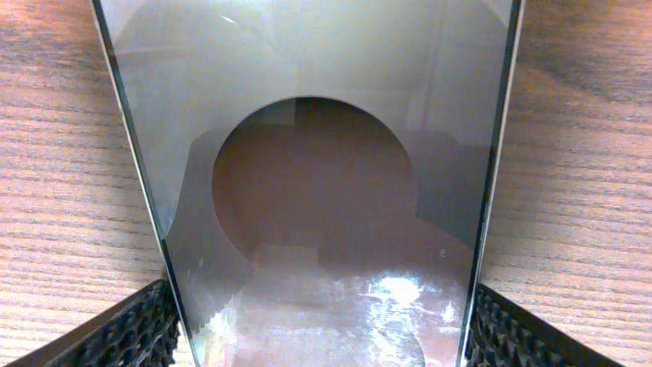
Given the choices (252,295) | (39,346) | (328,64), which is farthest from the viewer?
(39,346)

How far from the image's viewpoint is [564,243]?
0.289ft

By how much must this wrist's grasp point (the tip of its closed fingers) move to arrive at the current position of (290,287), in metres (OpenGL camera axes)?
(-0.009, 0.007, 0.011)

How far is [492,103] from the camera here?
68 millimetres

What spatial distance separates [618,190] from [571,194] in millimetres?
12

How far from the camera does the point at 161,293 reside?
0.085m

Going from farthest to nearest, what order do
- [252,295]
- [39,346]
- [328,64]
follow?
1. [39,346]
2. [252,295]
3. [328,64]

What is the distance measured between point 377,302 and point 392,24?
2.54 inches

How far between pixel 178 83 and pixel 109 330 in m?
0.052

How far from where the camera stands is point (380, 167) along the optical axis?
7.2cm

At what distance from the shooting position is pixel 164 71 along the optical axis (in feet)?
0.213

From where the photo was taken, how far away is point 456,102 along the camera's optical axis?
0.222ft

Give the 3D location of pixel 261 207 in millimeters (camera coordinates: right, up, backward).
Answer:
(-15, -5, -76)

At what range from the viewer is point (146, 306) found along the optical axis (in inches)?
3.07

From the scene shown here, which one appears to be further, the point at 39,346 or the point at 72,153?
the point at 39,346

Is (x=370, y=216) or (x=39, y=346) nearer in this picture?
(x=370, y=216)

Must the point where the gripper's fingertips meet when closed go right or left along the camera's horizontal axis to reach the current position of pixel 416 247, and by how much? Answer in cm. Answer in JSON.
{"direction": "right", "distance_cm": 2.2}

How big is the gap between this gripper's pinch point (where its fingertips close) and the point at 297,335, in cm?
1.2

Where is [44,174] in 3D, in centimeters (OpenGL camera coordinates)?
(-7.2, 0.2, -8.2)

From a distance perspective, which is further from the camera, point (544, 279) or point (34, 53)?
point (544, 279)

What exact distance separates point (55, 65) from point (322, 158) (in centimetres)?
6.3

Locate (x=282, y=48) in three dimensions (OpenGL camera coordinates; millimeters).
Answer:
(-9, 26, -63)

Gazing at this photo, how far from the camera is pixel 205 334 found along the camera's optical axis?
0.298 ft

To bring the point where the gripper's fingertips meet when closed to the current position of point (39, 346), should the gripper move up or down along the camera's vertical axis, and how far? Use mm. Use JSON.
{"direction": "down", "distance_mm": 18}

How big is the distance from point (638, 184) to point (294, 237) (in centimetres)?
8.6

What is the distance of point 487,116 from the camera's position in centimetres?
6.9

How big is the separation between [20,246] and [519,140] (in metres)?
0.133
